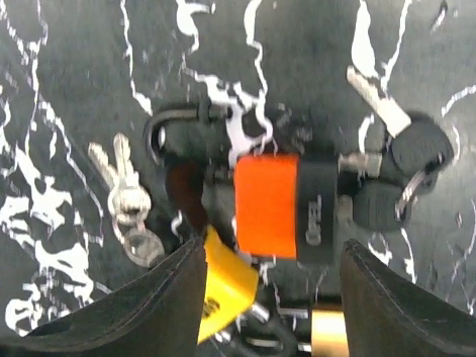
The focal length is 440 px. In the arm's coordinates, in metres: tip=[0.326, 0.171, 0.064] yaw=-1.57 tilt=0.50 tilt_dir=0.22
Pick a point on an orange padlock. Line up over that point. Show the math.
Orange padlock: pixel (268, 206)
Spot straight below the gripper: (279, 215)
Offset right in the image ≈ -0.005 m
Offset up in the image ≈ 0.003 m
Image right, in the arm's axes = (cos(yaw), sin(yaw)) = (cos(-1.57), sin(-1.57)) = (0.001, -1.000)
Image up, in the arm's axes = (-sin(yaw), cos(yaw)) = (1.000, 0.001)
Move = offset right * image right + offset up * image up = -0.005 * (0.001, -1.000) + 0.003 * (1.000, 0.001) = (0.003, 0.005) m
New position = tip + move = (0.326, 0.171) + (0.003, 0.005) = (0.329, 0.176) m
Distance to move = sqrt(0.003^2 + 0.005^2) = 0.006 m
Lined up before the move (within 0.02 m)? 0.006 < 0.02, so yes
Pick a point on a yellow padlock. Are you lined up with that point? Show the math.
Yellow padlock: pixel (227, 290)
Spot straight below the gripper: (279, 215)
Offset right in the image ≈ -0.022 m
Offset up in the image ≈ -0.035 m
Image right, in the arm's axes = (cos(yaw), sin(yaw)) = (cos(-1.57), sin(-1.57)) = (0.001, -1.000)
Image up, in the arm's axes = (-sin(yaw), cos(yaw)) = (1.000, 0.001)
Move = offset right * image right + offset up * image up = -0.022 * (0.001, -1.000) + (-0.035) * (1.000, 0.001) = (-0.035, 0.022) m
New position = tip + move = (0.326, 0.171) + (-0.035, 0.022) = (0.291, 0.193) m
Distance to move = sqrt((-0.035)^2 + 0.022^2) = 0.041 m
Lined up (within 0.02 m)? 0.041 >= 0.02, so no
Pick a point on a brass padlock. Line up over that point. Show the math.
Brass padlock: pixel (327, 330)
Spot straight below the gripper: (279, 215)
Offset right in the image ≈ 0.022 m
Offset up in the image ≈ -0.064 m
Image right, in the arm's axes = (cos(yaw), sin(yaw)) = (cos(-1.57), sin(-1.57)) = (0.001, -1.000)
Image up, in the arm's axes = (-sin(yaw), cos(yaw)) = (1.000, 0.001)
Move = offset right * image right + offset up * image up = 0.022 * (0.001, -1.000) + (-0.064) * (1.000, 0.001) = (-0.064, -0.022) m
New position = tip + move = (0.326, 0.171) + (-0.064, -0.022) = (0.262, 0.149) m
Distance to move = sqrt((-0.064)^2 + (-0.022)^2) = 0.068 m
Lined up before the move (within 0.02 m)? 0.068 >= 0.02, so no
